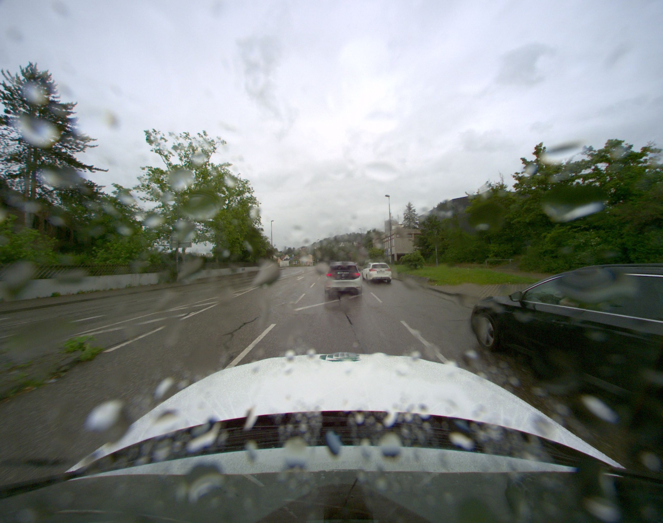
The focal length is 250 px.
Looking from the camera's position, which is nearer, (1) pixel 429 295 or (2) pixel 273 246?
(1) pixel 429 295

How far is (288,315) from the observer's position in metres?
7.21

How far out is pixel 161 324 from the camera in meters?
6.22

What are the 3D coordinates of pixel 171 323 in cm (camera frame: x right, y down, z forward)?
(-418, 160, 629)

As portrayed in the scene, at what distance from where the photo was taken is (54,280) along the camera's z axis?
12862 mm

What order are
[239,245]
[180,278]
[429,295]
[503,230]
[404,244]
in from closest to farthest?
[429,295] → [180,278] → [503,230] → [239,245] → [404,244]

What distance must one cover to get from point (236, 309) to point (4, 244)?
13805 mm

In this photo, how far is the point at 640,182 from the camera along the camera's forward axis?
1639 cm

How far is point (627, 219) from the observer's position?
1388cm

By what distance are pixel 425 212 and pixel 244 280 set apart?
28.9 meters

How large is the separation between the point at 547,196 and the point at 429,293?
1643 cm

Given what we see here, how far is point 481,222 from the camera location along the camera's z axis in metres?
33.7

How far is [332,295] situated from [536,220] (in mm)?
20385

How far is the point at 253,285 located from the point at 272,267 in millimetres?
37172

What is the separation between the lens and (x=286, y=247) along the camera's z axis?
78025mm

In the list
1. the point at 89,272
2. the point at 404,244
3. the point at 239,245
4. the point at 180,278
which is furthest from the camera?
the point at 404,244

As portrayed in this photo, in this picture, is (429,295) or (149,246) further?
(149,246)

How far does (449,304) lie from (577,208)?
2031 cm

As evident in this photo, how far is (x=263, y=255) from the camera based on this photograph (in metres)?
49.4

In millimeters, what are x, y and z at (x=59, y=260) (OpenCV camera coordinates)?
(-16986, 30, 15232)

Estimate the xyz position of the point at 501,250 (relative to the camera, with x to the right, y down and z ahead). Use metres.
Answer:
(16.98, -0.91, 25.44)

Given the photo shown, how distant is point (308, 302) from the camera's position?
9.51m
